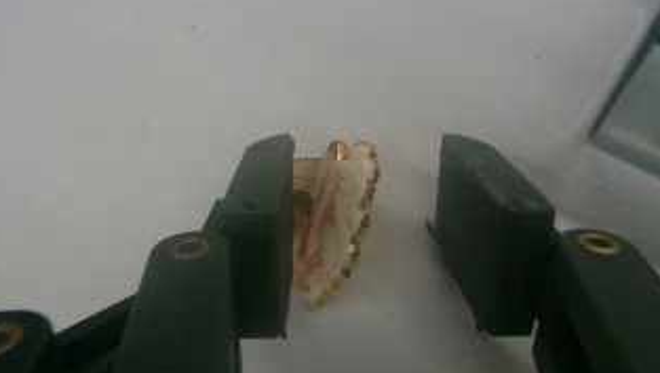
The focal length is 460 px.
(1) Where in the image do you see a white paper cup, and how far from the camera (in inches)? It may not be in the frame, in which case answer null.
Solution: null
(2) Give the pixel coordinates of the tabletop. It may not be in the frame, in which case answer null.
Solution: (100, 51)
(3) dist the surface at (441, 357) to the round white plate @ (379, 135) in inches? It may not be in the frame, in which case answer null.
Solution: null
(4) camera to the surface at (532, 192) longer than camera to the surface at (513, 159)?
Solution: No.
